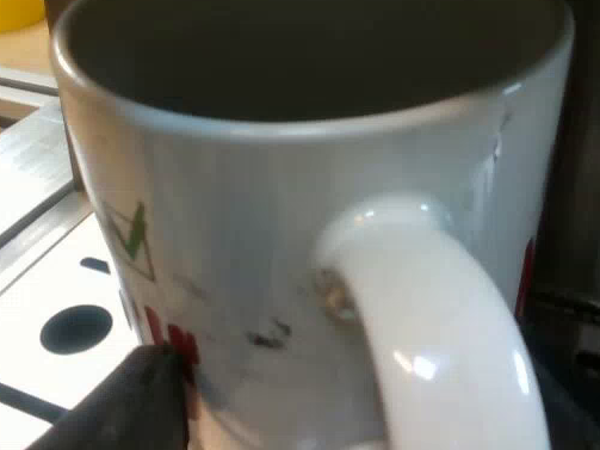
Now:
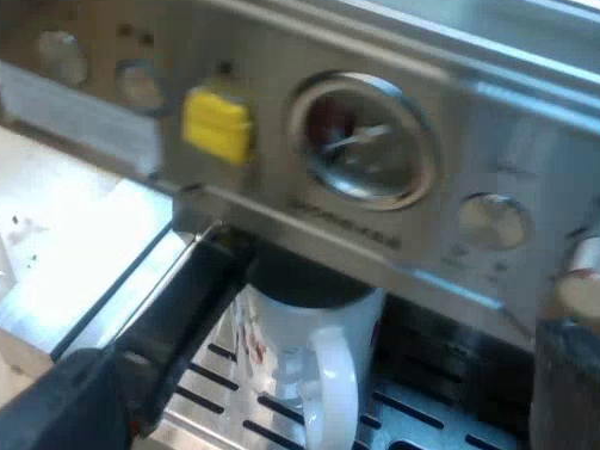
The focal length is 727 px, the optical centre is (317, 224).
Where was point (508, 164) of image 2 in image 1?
out of view
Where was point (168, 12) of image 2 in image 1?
out of view
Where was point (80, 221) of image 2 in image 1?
out of view
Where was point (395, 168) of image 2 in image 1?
out of view
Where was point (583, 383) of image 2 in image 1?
on the gripper
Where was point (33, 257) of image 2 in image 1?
out of view
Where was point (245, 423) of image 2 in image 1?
out of view
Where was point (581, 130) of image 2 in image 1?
out of view
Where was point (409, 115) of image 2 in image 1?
out of view
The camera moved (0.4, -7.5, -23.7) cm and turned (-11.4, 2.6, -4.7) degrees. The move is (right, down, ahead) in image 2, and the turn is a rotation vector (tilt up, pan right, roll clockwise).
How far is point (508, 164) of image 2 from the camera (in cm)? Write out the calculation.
In image 1: out of view, so can't triangulate
Depth ≈ 19.1 cm
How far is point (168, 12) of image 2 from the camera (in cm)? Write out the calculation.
In image 1: out of view, so can't triangulate
Depth ≈ 20.4 cm
